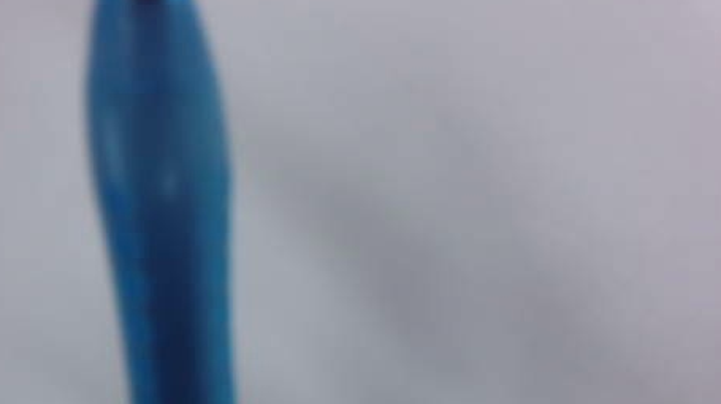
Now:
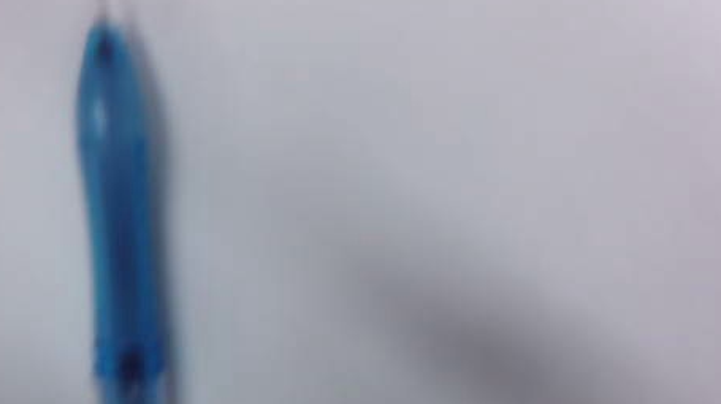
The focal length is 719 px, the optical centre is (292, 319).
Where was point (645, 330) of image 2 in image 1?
[681, 302]
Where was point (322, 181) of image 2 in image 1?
[402, 146]
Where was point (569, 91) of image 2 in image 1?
[637, 79]
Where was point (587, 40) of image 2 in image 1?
[657, 35]
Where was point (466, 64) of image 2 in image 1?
[546, 48]
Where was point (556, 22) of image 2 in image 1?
[632, 16]
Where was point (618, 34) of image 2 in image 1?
[687, 31]
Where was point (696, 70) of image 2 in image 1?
out of view
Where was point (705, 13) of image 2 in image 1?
out of view
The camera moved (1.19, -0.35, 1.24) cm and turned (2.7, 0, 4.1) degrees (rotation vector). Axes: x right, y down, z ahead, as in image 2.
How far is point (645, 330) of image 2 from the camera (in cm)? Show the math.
Match in image 1: (681, 302)
Lens distortion: small
Corrected for the turn = (681, 302) rotated by (-2.7, 0, -4.1) degrees = (680, 308)
Disparity in x = 680 - 645 = 35 px
Pixels from centre = 680 - 292 = 388 px
Depth = (focal length · move right - pixels from centre · move ahead) / disparity = (719 · 1.19 - 388 · 1.24) / 35 = (855.61 - 481.12) / 35 = 374.49 / 35 = 10.7 cm
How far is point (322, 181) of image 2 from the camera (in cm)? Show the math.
Match in image 1: (402, 146)
Lens distortion: small
Corrected for the turn = (402, 146) rotated by (-2.7, 0, -4.1) degrees = (390, 174)
Disparity in x = 390 - 322 = 68 px
Pixels from centre = 390 - 292 = 98 px
Depth = (focal length · move right - pixels from centre · move ahead) / disparity = (719 · 1.19 - 98 · 1.24) / 68 = (855.61 - 121.52) / 68 = 734.09 / 68 = 10.8 cm
